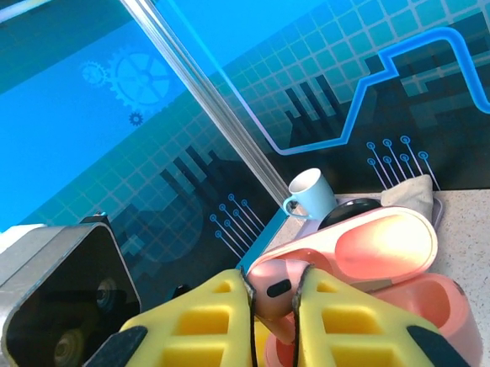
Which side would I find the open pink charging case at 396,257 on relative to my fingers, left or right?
Right.
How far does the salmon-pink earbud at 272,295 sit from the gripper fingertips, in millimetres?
11 millimetres.
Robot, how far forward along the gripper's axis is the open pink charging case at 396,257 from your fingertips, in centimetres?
0.9 centimetres.
